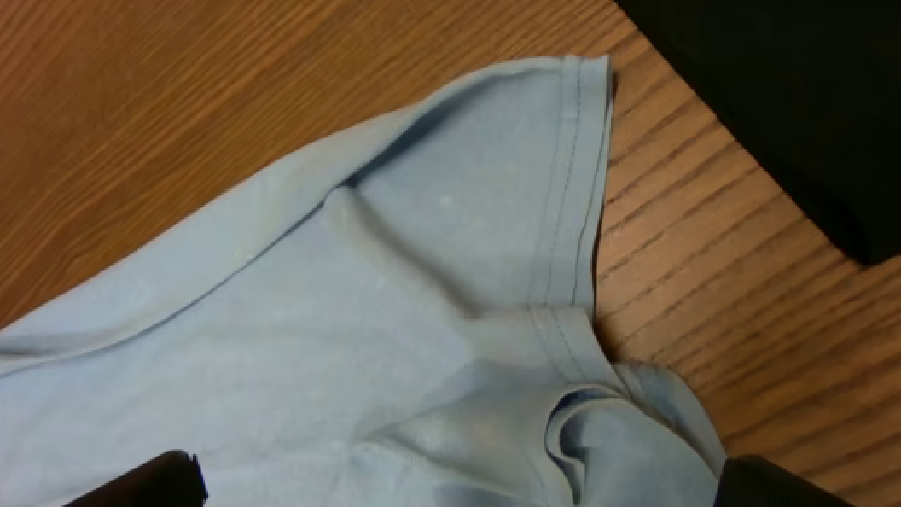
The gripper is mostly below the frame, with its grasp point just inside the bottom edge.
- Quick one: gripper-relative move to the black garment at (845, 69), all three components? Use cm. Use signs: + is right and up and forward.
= [11.4, 6.0, 10.3]
